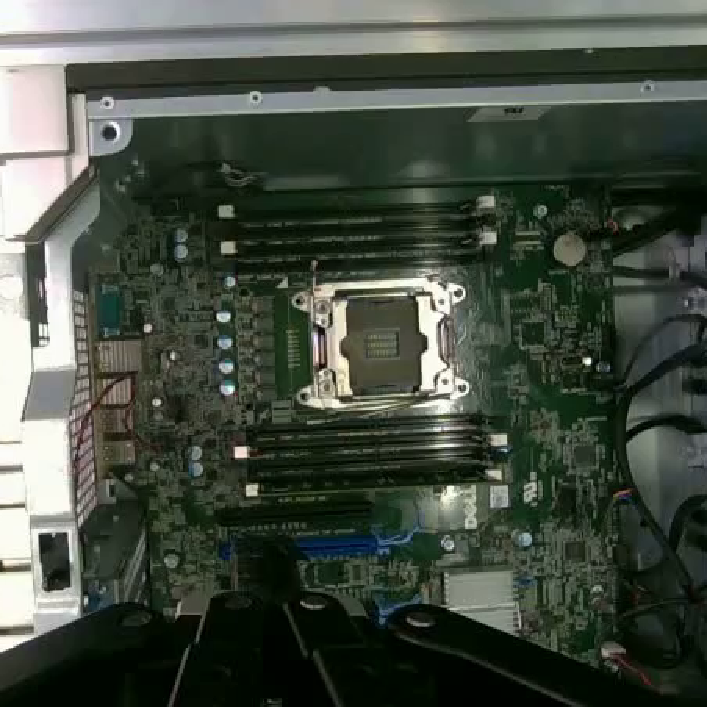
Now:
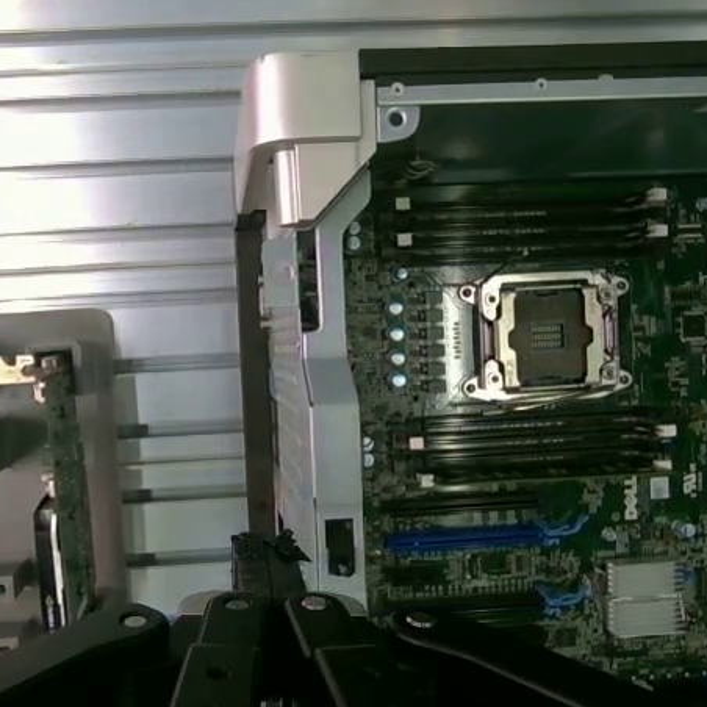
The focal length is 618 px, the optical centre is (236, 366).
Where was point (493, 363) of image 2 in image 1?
[325, 372]
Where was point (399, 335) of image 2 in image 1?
[227, 343]
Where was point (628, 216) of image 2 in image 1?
[463, 223]
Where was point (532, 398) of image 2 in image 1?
[367, 406]
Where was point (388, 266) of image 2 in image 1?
[219, 274]
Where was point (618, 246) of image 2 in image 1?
[455, 253]
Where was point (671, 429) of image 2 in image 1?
[502, 438]
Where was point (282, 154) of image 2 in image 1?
[1, 168]
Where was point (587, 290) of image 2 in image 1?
[421, 297]
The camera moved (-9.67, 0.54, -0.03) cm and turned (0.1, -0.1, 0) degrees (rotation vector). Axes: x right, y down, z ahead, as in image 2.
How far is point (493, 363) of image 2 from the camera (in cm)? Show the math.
In image 1: (325, 372)
Lens distortion: small
Without the rotation = (325, 372) rotated by (-0.1, 0.1, 0) degrees = (326, 373)
Parallax in x = 326 − 493 = -167 px
Pixels from centre = 326 − 236 = 90 px
Depth = (focal length × move right − pixels from centre × move ahead) ÷ parallax = (618 × (-9.67) − 90 × (-0.03)) ÷ (-167) = (-5976.06 − (-2.7)) ÷ (-167) = -5973.36 ÷ (-167) = 35.8 cm
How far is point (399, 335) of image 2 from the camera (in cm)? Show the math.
In image 1: (227, 343)
Lens distortion: small
Without the rotation = (227, 343) rotated by (-0.1, 0.1, 0) degrees = (228, 344)
Parallax in x = 228 − 399 = -171 px
Pixels from centre = 228 − 236 = -8 px
Depth = (focal length × move right − pixels from centre × move ahead) ÷ parallax = (618 × (-9.67) − (-8) × (-0.03)) ÷ (-171) = (-5976.06 − 0.24) ÷ (-171) = -5976.3 ÷ (-171) = 34.9 cm
